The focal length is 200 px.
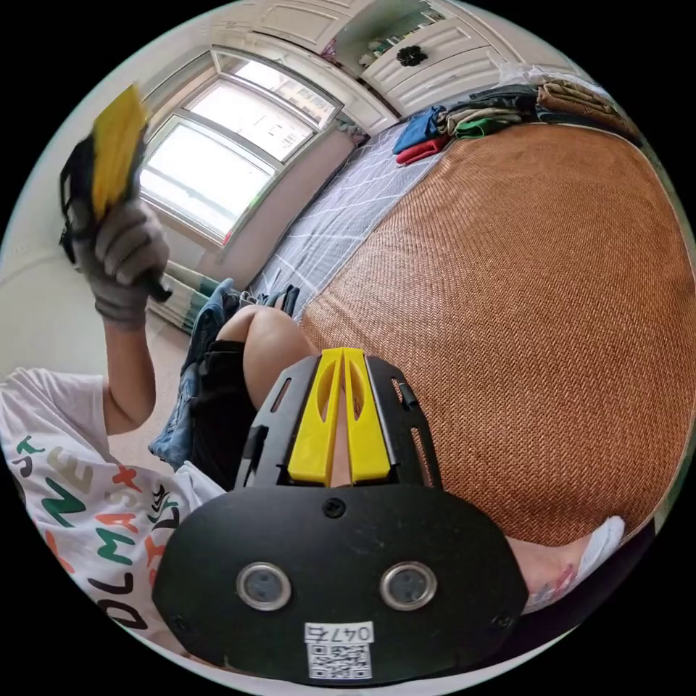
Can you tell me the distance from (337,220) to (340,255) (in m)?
0.318

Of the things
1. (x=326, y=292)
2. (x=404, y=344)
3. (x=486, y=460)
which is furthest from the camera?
(x=326, y=292)

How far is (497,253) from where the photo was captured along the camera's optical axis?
18.0 cm

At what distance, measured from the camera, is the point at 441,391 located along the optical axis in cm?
17.1

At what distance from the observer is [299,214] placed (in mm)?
1381

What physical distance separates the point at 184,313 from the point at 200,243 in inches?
21.78

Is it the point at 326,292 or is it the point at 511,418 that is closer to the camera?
the point at 511,418

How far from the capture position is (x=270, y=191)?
120.2 cm

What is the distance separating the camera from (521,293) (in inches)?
5.73

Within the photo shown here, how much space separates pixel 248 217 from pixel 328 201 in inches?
28.18

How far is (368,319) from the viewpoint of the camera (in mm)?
290

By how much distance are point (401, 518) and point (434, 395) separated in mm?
146

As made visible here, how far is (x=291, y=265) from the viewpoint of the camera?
826 mm

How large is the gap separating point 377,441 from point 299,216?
5.877ft

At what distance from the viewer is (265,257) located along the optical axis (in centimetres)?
146.6

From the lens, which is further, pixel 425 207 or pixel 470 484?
pixel 425 207

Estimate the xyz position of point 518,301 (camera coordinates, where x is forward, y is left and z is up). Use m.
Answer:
(0.146, -0.156, 0.048)

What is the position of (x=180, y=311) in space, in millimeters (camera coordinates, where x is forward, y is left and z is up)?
(1165, 1243, 303)

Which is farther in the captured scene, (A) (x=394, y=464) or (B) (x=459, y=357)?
(B) (x=459, y=357)

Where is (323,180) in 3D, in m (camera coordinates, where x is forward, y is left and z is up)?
(1.297, 0.218, 1.403)

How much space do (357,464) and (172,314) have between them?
5.718ft

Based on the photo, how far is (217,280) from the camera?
4.508ft

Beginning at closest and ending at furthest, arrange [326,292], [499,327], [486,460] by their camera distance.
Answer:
1. [486,460]
2. [499,327]
3. [326,292]
